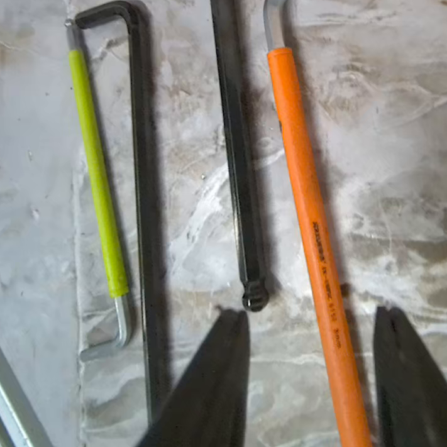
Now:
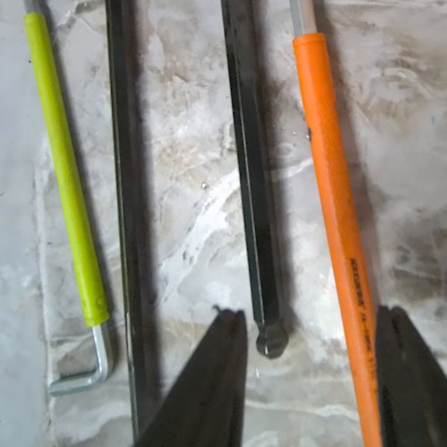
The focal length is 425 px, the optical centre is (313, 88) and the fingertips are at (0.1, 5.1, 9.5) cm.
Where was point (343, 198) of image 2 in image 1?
[308, 177]
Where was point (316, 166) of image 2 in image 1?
[286, 152]
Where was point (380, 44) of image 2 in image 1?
[335, 54]
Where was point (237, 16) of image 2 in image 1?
[225, 39]
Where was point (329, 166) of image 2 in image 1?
[296, 151]
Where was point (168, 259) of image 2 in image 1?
[175, 239]
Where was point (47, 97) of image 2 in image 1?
[83, 115]
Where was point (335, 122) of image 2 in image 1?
[301, 117]
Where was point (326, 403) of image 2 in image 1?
[301, 353]
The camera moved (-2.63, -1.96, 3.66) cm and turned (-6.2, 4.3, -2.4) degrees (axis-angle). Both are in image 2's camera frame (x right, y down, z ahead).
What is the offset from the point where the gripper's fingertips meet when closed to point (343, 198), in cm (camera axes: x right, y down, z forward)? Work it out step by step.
Same point in image 1: (308, 177)
Lens distortion: small
Without the rotation = (308, 177) rotated by (6.2, -4.3, 2.4) degrees = (274, 129)
Disparity in x = 274 − 343 = -69 px
Pixels from centre = 274 − 313 = -39 px
Depth = (focal length × move right − pixels from centre × move ahead) ÷ disparity = (425 × (-2.63) − (-39) × 3.66) ÷ (-69) = (-1117.75 − (-142.74)) ÷ (-69) = -975.01 ÷ (-69) = 14.1 cm
Right of the camera ≈ 1.0 cm
Down from the camera ≈ 3.4 cm
Offset = (right, down, depth) − fingertips = (1.0, 3.4, 14.1) − (0.1, 5.1, 9.5) = (0.9, -1.7, 4.6) cm
Would the fingertips close on that exact spot? no
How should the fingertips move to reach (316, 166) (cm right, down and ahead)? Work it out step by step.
Same point in image 1: (286, 152)
Lens distortion: small
Without the rotation = (286, 152) rotated by (6.2, -4.3, 2.4) degrees = (252, 104)
Disparity in x = 252 − 316 = -64 px
Pixels from centre = 252 − 313 = -61 px
Depth = (focal length × move right − pixels from centre × move ahead) ÷ disparity = (425 × (-2.63) − (-61) × 3.66) ÷ (-64) = (-1117.75 − (-223.26)) ÷ (-64) = -894.49 ÷ (-64) = 14.0 cm
Right of the camera ≈ 0.1 cm
Down from the camera ≈ 2.4 cm
Offset = (right, down, depth) − fingertips = (0.1, 2.4, 14.0) − (0.1, 5.1, 9.5) = (0.0, -2.7, 4.5) cm
Would the fingertips close on that exact spot? no
